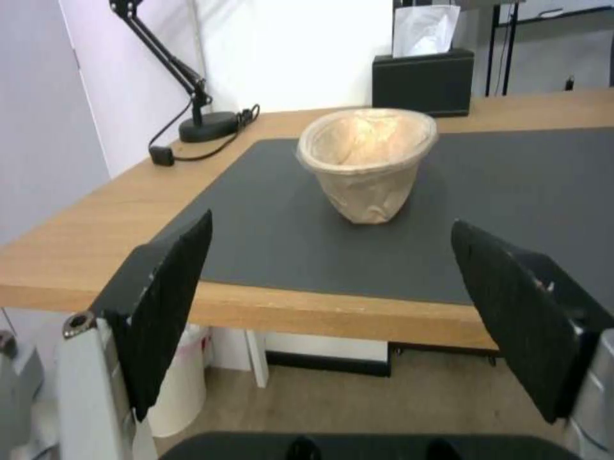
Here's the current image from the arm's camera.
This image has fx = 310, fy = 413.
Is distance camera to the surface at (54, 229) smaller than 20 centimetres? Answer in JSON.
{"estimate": false}
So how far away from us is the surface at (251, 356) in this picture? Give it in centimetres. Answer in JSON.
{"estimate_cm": 121.3}
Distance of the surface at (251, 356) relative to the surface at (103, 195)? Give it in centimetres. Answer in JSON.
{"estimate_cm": 81.7}
